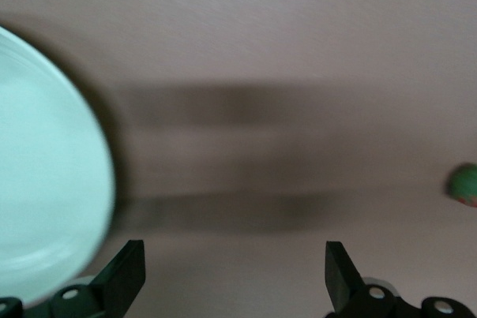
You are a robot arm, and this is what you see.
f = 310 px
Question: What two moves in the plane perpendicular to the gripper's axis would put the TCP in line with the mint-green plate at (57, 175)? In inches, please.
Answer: The in-plane displacement from the gripper axis to the mint-green plate at (57, 175) amounts to 4.8 inches to the left and 1.2 inches up.

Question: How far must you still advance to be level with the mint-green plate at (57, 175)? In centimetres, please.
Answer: Moving straight along its axis, the tool tip reaches the level of the mint-green plate at (57, 175) after 4.2 centimetres.

